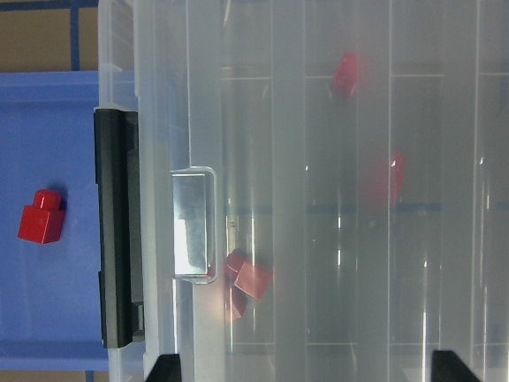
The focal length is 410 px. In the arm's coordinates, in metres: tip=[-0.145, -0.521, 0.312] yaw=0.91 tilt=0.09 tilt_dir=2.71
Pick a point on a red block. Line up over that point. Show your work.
Red block: pixel (42, 217)
Where the gripper would land: (291, 258)
Gap right in the image ~ -0.269 m
Gap up in the image ~ 0.052 m
Image right, in the arm's axes = (cos(yaw), sin(yaw)) = (cos(0.91), sin(0.91)) = (0.614, 0.790)
Image up, in the arm's axes = (-sin(yaw), cos(yaw)) = (-0.790, 0.614)
Move = gap right * image right + gap up * image up = -0.269 * (0.614, 0.790) + 0.052 * (-0.790, 0.614) = (-0.206, -0.181) m
Target = tip + move = (-0.145, -0.521) + (-0.206, -0.181) = (-0.351, -0.702) m
Length of the move = sqrt((-0.206)**2 + (-0.181)**2) = 0.274 m
Lined up before moving (within 0.02 m)? 0.274 >= 0.02, so no
